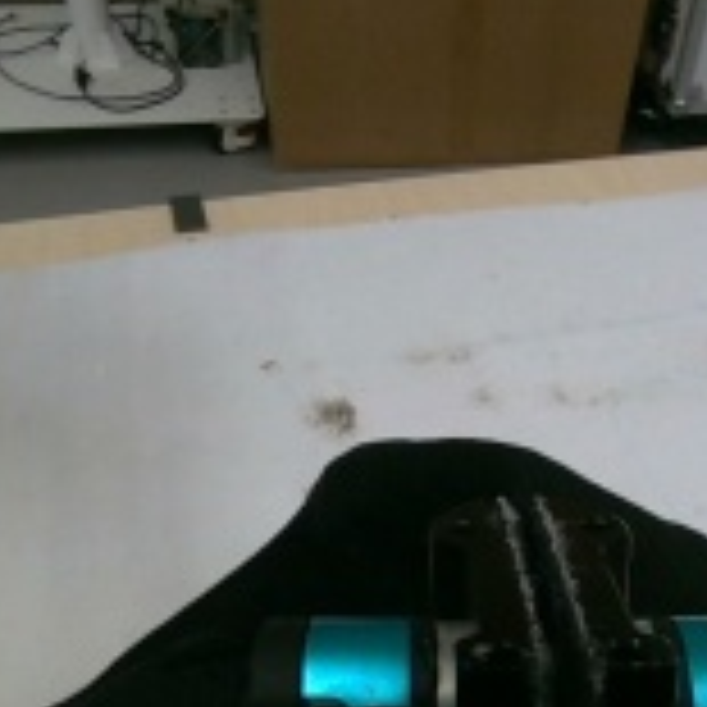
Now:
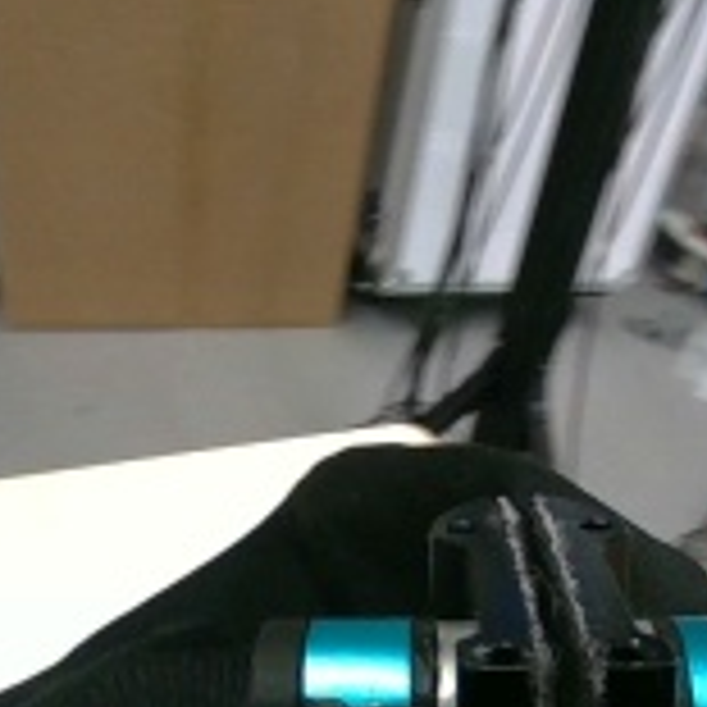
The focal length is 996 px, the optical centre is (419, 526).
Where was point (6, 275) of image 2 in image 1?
[277, 116]
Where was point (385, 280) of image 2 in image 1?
[675, 100]
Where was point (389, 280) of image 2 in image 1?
[679, 100]
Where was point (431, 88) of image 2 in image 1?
out of view
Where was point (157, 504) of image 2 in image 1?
[478, 206]
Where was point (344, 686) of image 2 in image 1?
moved
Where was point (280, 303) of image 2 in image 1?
[557, 132]
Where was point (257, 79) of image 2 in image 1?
out of view
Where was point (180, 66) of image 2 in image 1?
out of view
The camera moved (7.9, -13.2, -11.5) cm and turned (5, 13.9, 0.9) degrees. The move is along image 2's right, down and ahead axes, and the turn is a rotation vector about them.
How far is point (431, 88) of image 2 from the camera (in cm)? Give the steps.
Same point in image 1: out of view, so can't triangulate
Estimated depth ~ 201.7 cm
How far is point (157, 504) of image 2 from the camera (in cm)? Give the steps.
Same point in image 1: (478, 206)
Lens distortion: small
Without the rotation = (478, 206) rotated by (-5, -13.9, -0.9) degrees = (231, 297)
Shift in y = 297 - 504 = -207 px
Pixels from centre = 297 - 526 = -229 px
Depth = (focal length * move down - pixels from centre * move ahead) / shift = (996 * (-13.2) - (-229) * (-11.5)) / (-207) = (-13147.2 - 2633.5) / (-207) = -15780.7 / (-207) = 76.2 cm
